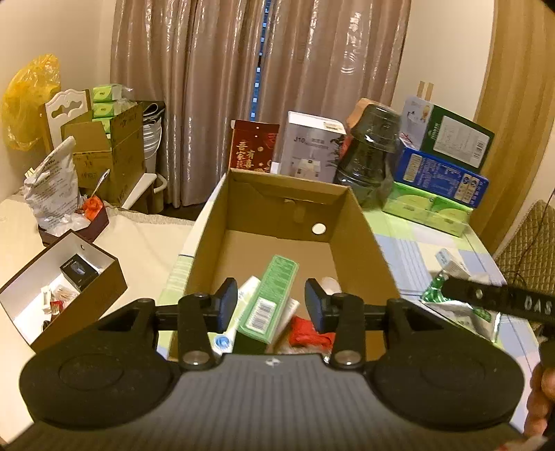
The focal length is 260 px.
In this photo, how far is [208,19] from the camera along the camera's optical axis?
112.4 centimetres

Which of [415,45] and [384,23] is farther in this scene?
[384,23]

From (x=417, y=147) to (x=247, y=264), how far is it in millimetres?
491

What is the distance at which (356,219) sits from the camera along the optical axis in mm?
387

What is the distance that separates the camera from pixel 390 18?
1055 mm

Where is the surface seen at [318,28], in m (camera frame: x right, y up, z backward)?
(0.259, 1.083, -1.149)

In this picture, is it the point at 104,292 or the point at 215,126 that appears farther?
the point at 215,126

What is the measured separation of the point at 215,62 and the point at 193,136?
490 millimetres

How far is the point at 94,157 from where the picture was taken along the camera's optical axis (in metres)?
0.85

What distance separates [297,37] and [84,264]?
4.978 ft

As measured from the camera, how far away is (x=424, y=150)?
1.762 feet

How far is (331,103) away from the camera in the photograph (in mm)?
1410

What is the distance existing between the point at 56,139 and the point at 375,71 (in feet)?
5.68

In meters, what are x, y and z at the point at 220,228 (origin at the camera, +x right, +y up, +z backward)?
(-0.082, -0.012, -0.410)

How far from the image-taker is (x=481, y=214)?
31.94 inches

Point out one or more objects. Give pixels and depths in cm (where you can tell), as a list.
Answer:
- open cardboard carton (350, 222): 40.6 cm
- white tube (243, 295)
- green box (274, 295): 24.2 cm
- red box (252, 146): 57.0 cm
- red packet (305, 333): 31.1 cm
- white box (312, 146): 56.9 cm

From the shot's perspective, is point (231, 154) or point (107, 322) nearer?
point (107, 322)

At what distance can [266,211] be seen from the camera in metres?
0.46
